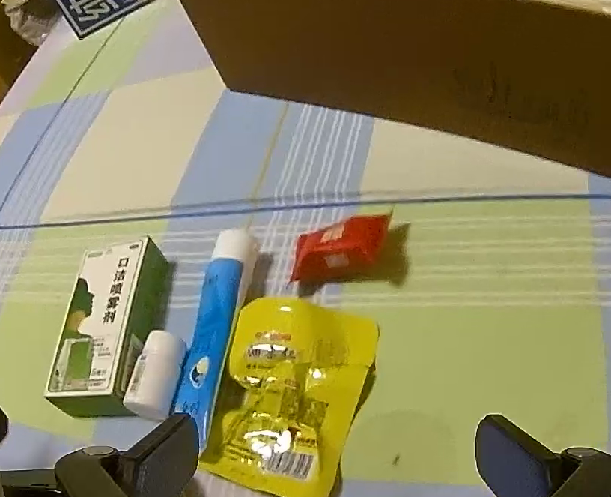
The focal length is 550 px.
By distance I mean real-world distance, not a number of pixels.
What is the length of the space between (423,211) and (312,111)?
0.451ft

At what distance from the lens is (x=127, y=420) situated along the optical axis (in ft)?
1.053

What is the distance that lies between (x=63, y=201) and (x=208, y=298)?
22.7 cm

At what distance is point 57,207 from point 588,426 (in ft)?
1.470

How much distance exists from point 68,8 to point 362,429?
0.620 meters

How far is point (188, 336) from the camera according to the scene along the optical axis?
0.347 m

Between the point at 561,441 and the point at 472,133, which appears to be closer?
the point at 561,441

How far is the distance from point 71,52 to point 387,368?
1.933 ft

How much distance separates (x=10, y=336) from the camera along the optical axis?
1.316ft

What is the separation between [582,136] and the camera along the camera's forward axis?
11.85 inches

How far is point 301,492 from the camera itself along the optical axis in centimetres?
25.1

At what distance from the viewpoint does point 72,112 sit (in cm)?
55.6

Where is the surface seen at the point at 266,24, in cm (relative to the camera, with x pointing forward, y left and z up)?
(37.6, 2.9, 15.9)

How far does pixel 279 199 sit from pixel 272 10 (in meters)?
0.132

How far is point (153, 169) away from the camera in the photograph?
452 mm

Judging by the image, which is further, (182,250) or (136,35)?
(136,35)

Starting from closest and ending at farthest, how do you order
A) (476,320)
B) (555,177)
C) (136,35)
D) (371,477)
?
(371,477), (476,320), (555,177), (136,35)

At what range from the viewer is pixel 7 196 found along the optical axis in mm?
512

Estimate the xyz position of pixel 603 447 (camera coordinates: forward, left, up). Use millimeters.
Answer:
(229, -143, -94)

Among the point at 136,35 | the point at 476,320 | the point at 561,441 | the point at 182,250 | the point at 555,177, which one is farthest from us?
the point at 136,35

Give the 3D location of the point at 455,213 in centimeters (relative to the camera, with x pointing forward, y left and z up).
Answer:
(33.6, -9.2, 2.2)

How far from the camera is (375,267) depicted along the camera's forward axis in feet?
1.089
